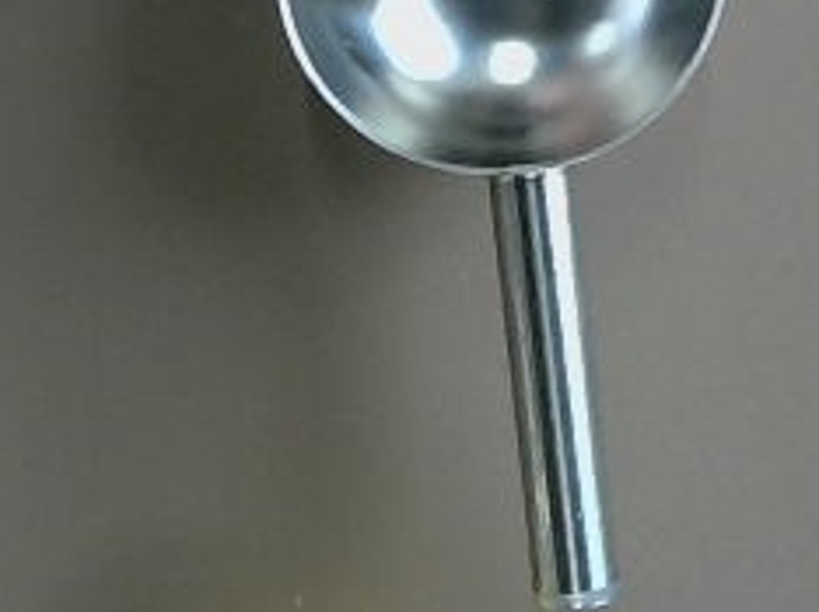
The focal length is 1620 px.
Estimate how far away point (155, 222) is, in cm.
39.3
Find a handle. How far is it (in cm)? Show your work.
Location: (547, 330)
Edge pixels: (526, 172), (577, 607)
Apparent span = √((577 - 526)² + (607 - 172)²) = 438 px
True span ≈ 9.3 cm
Distance = focal length × true span / apparent span = 1620 × 9.3 / 438 = 34.4 cm
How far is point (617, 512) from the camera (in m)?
0.405
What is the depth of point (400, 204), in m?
0.395
